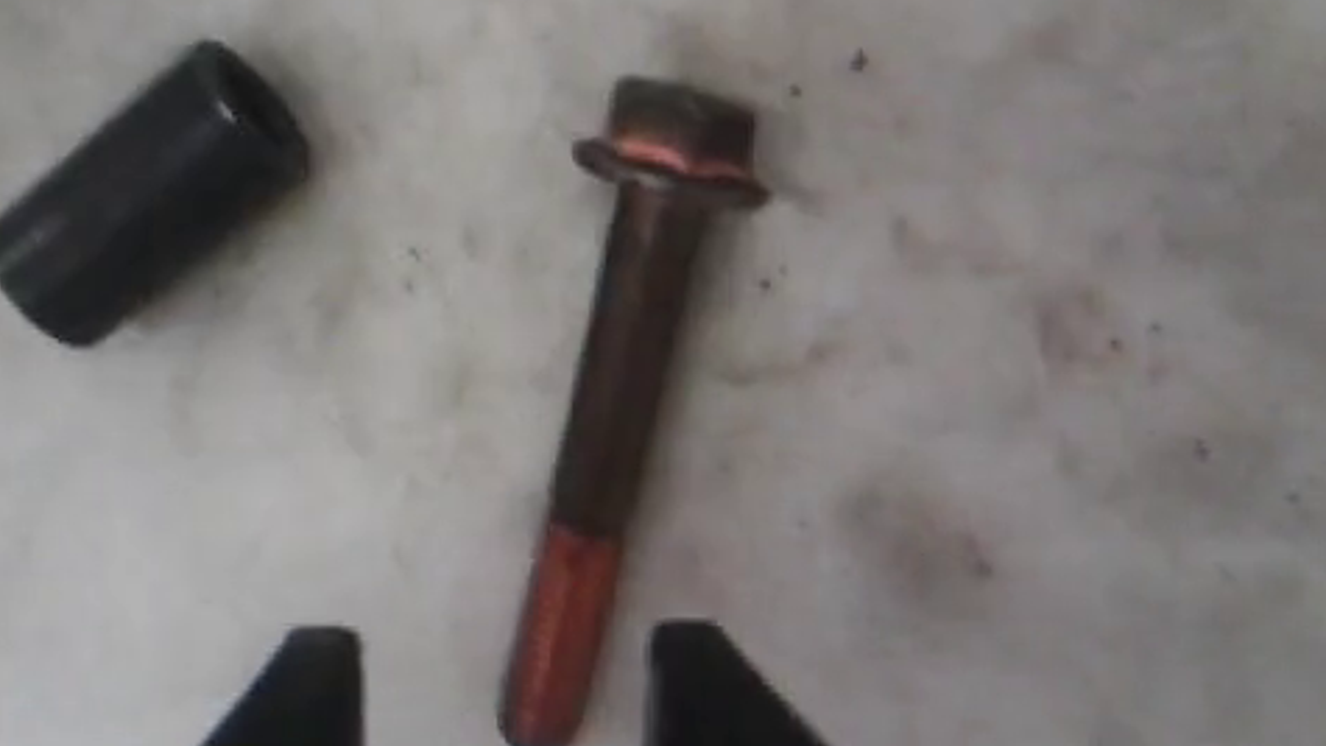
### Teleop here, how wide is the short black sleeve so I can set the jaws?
0.7 inches

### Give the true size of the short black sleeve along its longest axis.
1.4 inches

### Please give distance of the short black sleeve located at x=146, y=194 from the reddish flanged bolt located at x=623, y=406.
2.2 inches

